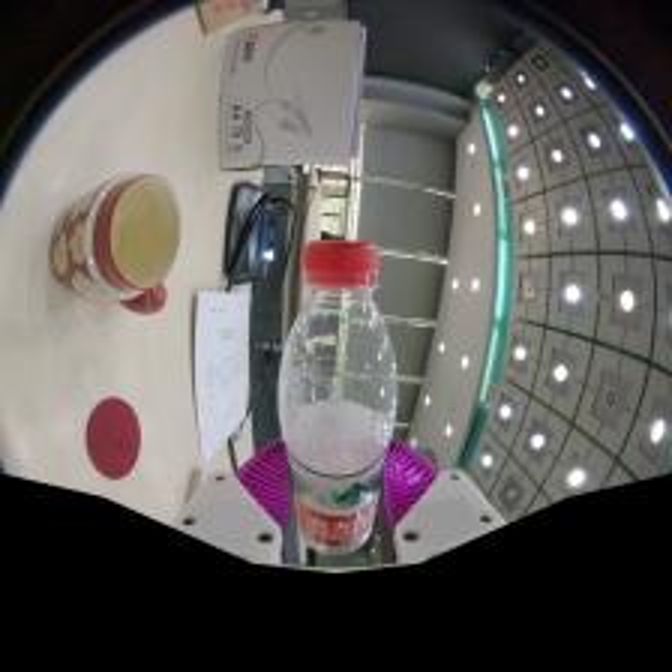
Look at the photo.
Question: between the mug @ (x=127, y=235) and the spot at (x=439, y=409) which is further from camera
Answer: The spot at (x=439, y=409).

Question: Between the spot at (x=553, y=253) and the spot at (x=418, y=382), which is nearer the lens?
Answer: The spot at (x=553, y=253).

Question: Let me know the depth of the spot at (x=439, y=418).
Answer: 4.55 metres.

